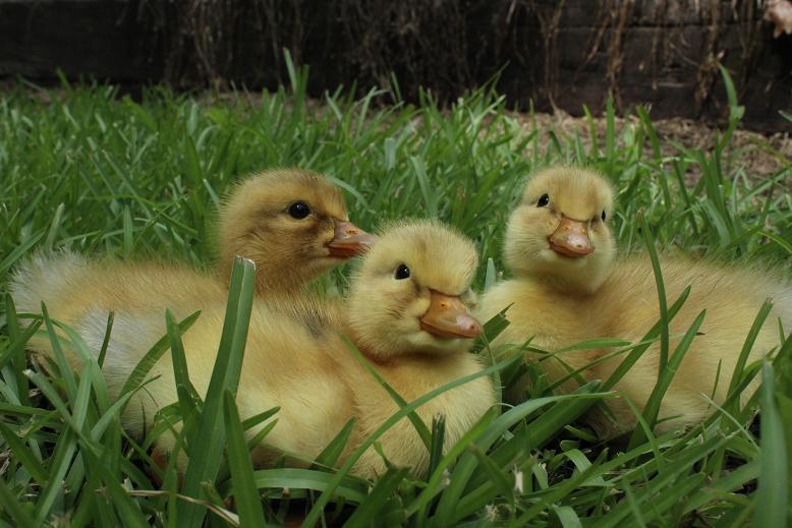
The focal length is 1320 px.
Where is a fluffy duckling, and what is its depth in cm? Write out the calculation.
Pixel: (323, 363)
Opposite edges: (109, 385), (478, 333)
Apparent size = √((478 - 109)² + (385 - 333)²) = 373 px
True size ≈ 11.5 cm
Distance = focal length · true size / apparent size = 1320 · 11.5 / 373 = 40.7 cm
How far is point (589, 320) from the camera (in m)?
0.460
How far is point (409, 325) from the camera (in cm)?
40.7
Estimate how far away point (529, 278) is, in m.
0.480
